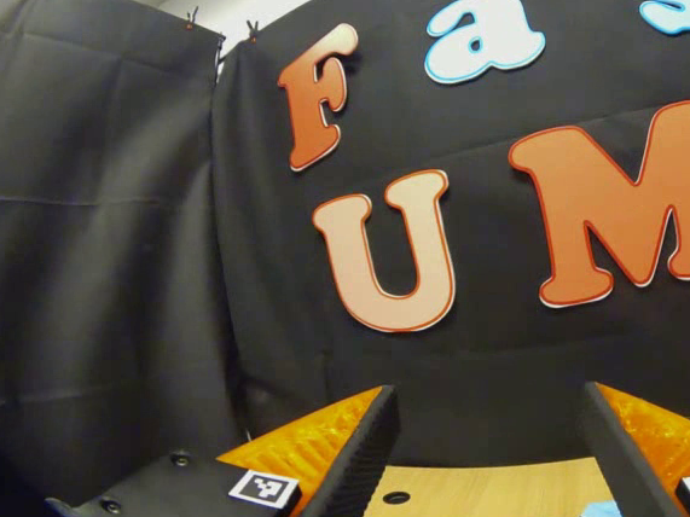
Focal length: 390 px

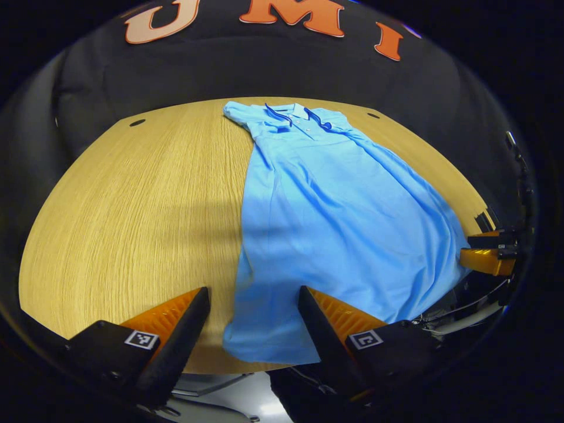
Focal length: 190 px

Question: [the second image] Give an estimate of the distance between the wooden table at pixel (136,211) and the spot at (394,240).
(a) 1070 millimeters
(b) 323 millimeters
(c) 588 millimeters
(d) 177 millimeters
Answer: b

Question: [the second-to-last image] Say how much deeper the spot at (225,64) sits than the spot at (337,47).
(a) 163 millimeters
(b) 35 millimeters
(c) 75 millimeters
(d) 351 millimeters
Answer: d

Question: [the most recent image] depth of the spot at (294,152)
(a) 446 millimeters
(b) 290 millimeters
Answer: b

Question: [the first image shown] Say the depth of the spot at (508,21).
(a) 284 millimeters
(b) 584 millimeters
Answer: b

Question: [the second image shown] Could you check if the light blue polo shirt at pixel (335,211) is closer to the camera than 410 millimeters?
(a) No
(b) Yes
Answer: b

